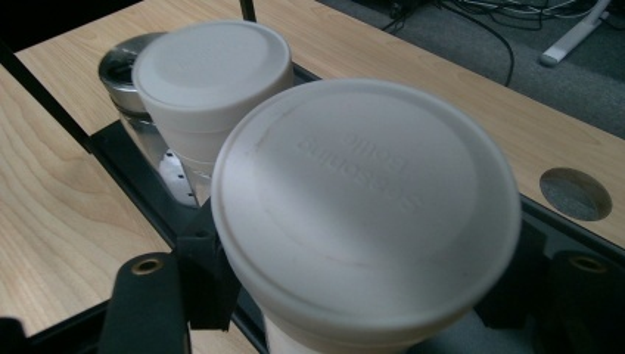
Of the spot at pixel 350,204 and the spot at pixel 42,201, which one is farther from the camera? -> the spot at pixel 42,201
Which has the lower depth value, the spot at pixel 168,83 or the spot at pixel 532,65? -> the spot at pixel 168,83
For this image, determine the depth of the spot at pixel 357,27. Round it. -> 40 centimeters
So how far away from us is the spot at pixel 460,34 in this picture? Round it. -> 164 centimeters
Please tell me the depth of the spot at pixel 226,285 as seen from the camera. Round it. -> 8 centimeters
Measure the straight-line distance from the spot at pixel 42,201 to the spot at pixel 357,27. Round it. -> 37 centimeters
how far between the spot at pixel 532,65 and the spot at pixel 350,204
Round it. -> 183 centimeters
